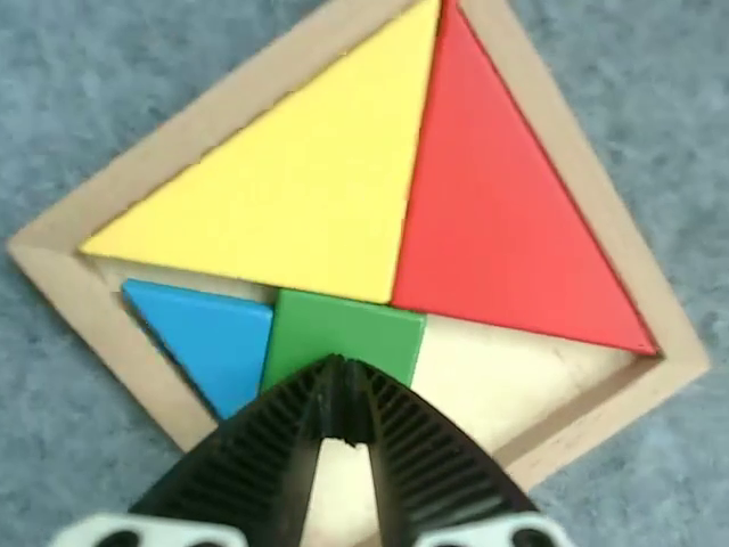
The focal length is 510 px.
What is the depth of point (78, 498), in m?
0.134
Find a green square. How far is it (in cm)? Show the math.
Location: (354, 323)
Endpoints: (270, 339), (416, 364)
Size in the image = √((416 - 270)² + (364 - 339)²) = 148 px
Physical size ≈ 3.6 cm
Distance from the camera = focal length × physical size / size in the image = 510 × 3.6 / 148 = 12.4 cm
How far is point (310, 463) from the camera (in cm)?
10.4
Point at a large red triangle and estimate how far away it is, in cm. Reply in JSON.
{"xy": [501, 228], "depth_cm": 11.8}
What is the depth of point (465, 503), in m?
0.081
